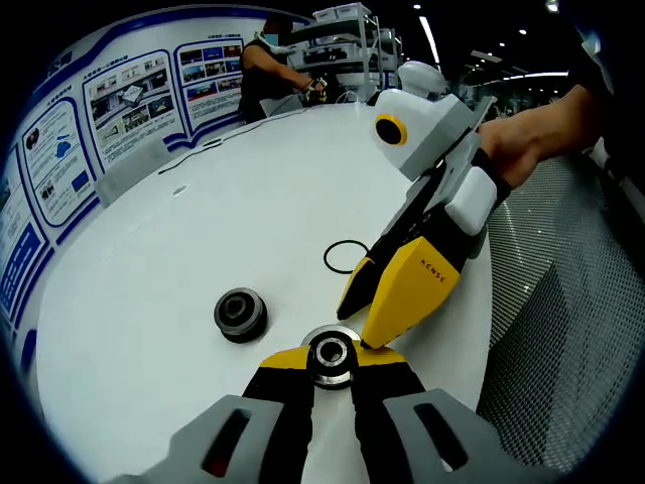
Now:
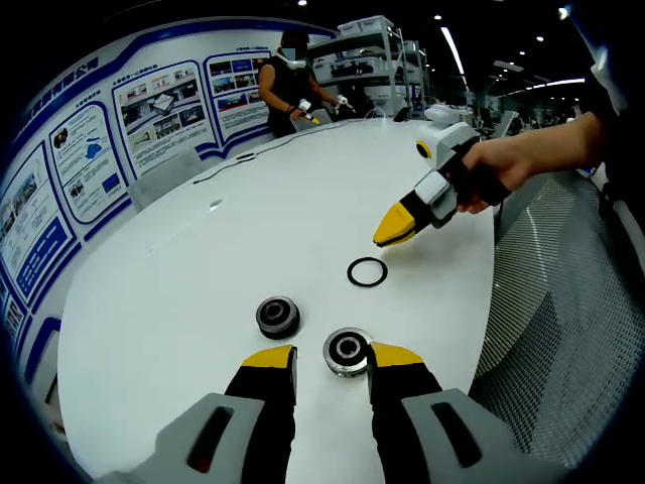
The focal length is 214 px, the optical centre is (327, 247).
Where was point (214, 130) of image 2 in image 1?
[182, 120]
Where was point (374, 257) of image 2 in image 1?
[354, 239]
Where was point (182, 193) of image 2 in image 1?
[148, 184]
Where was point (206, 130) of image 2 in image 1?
[174, 121]
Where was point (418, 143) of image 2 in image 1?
moved
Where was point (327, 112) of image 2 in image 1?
[298, 98]
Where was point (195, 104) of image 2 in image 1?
[164, 94]
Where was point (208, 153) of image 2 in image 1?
[176, 144]
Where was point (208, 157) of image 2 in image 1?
[176, 149]
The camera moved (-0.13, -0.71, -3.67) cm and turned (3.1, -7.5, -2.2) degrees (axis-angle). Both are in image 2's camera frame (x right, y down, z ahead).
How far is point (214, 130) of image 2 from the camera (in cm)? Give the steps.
Match in image 1: (182, 120)
Lens distortion: too large to triangulate
Depth ≈ 180.9 cm
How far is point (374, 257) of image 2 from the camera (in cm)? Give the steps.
Match in image 1: (354, 239)
Lens distortion: small
With the camera's turn undone = (354, 239) rotated by (-3.1, 7.5, 2.2) degrees = (383, 252)
Shift in x = 383 - 374 = 9 px, too small to triangulate
Depth ≈ 26.1 cm
